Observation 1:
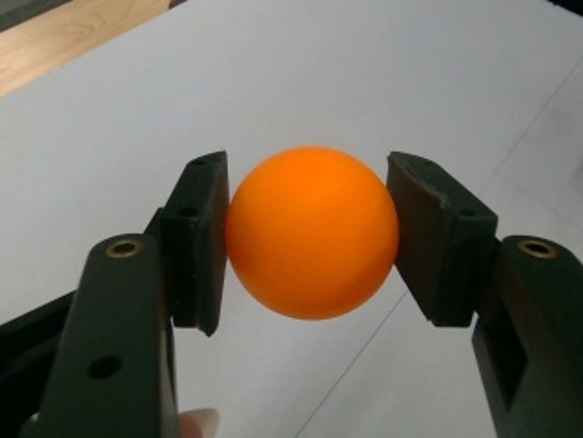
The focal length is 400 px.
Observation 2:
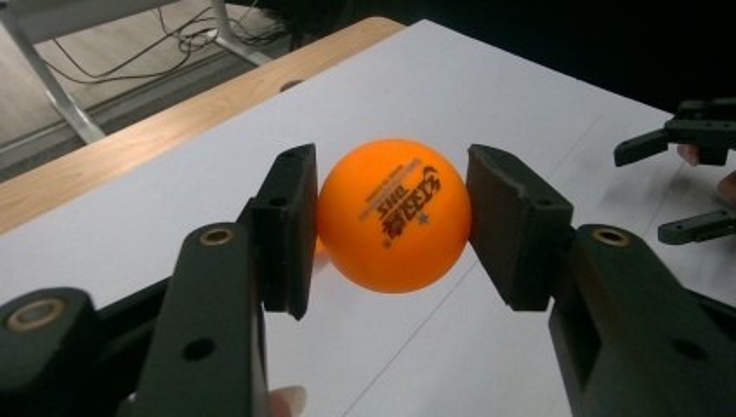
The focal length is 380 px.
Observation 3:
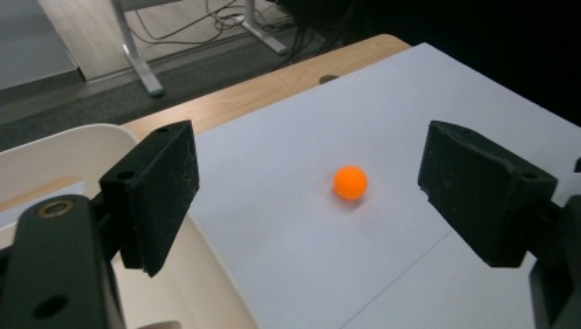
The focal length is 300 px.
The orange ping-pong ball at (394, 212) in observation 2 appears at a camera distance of 10.0 cm.
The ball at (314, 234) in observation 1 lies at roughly 9.5 cm from the camera.
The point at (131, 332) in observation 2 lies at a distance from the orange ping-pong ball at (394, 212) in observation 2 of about 6.4 cm.
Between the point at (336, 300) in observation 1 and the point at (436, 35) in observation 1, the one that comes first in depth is the point at (336, 300) in observation 1.
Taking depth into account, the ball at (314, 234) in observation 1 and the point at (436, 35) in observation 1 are 34.8 cm apart.
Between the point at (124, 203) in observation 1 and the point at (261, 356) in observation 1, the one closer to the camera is the point at (261, 356) in observation 1.
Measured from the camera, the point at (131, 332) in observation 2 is 7.0 cm away.
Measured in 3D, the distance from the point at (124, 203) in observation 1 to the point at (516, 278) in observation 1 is 22.6 cm.
